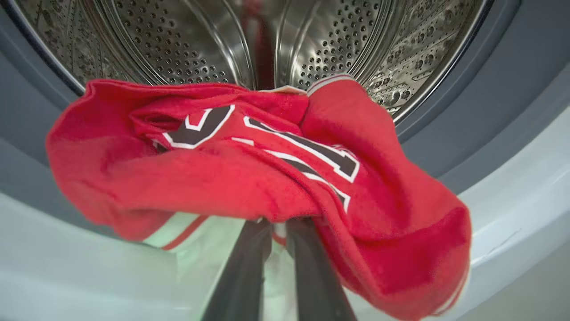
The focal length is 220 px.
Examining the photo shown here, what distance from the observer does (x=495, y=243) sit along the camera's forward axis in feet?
0.496

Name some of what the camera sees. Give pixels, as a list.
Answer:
- garment [249, 169]
- perforated steel drum [311, 44]

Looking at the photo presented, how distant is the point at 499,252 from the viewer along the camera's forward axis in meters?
0.153

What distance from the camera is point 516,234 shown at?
0.147m

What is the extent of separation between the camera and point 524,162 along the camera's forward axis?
0.120 metres

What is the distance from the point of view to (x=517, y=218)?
0.473ft

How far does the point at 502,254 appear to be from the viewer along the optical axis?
154 mm

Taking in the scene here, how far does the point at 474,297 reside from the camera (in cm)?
19.0
